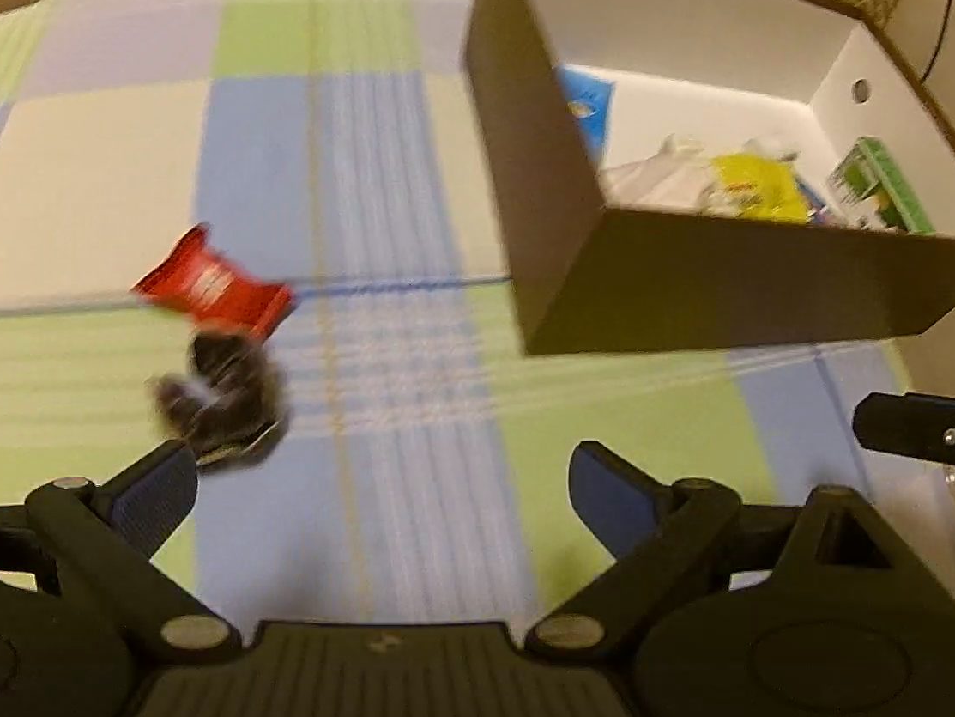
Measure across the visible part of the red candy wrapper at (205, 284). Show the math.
Real size: about 6.3 cm
Opposite edges: (169, 257), (270, 333)
Size in the image = sqrt((270 - 169)^2 + (333 - 257)^2) = 126 px
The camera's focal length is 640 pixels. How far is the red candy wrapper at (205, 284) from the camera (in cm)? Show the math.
Distance from the camera = focal length * real size / size in the image = 640 * 6.3 / 126 = 32.0 cm
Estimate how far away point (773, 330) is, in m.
0.318
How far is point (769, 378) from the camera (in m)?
0.328
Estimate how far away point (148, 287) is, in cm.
30.2
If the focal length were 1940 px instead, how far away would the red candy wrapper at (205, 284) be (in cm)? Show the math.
Distance from the camera = focal length * real size / size in the image = 1940 * 6.3 / 126 = 97.0 cm
